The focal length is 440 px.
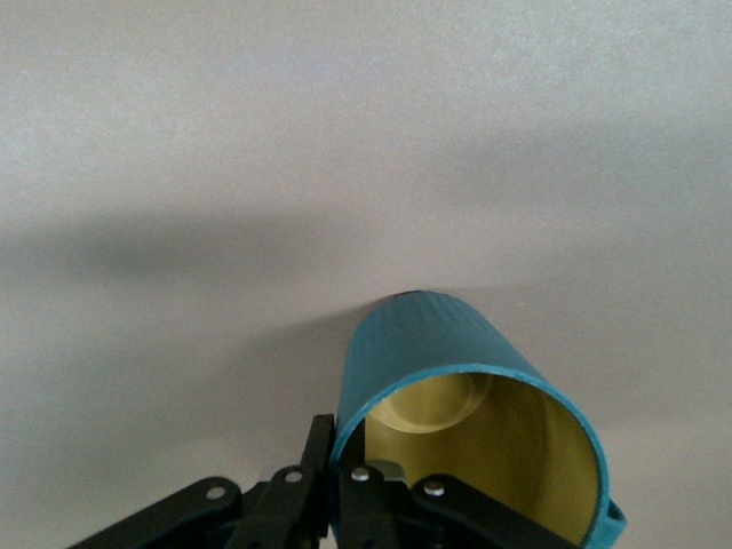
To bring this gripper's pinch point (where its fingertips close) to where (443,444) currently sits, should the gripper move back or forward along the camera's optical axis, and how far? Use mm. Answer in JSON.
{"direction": "forward", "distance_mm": 47}

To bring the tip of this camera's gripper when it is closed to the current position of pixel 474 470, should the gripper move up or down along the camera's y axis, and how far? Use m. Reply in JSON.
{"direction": "down", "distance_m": 0.024}

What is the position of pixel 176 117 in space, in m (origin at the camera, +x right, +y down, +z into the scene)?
(-0.078, -0.065, 0.179)

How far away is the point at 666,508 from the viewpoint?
0.812 ft

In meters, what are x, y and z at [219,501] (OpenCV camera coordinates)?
(-0.036, 0.054, 0.105)

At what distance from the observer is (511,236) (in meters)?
0.202

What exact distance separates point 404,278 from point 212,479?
0.120 meters

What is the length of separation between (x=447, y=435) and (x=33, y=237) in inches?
8.27

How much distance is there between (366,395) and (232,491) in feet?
0.137

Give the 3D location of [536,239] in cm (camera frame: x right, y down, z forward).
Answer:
(7.7, -1.7, 20.3)

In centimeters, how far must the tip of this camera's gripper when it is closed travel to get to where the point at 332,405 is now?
5.9

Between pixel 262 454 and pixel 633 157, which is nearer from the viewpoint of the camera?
pixel 633 157

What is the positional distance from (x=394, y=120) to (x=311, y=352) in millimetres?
112

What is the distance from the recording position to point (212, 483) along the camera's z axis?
0.364 feet

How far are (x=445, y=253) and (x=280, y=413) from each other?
4.49 inches

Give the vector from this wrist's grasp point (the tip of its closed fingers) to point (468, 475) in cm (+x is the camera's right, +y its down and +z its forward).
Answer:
(5.3, 2.6, 2.5)

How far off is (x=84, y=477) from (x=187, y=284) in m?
0.128

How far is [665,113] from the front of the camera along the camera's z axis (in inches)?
7.36

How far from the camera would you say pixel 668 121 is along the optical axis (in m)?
0.188

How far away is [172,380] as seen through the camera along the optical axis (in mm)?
216

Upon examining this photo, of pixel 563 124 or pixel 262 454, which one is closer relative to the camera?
pixel 563 124

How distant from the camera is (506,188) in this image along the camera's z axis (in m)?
0.195

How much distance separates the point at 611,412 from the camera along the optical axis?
0.229 metres

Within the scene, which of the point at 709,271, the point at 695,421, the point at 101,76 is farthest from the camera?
the point at 695,421

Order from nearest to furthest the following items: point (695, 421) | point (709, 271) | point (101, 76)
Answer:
point (101, 76) < point (709, 271) < point (695, 421)

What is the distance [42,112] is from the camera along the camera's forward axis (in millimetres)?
177
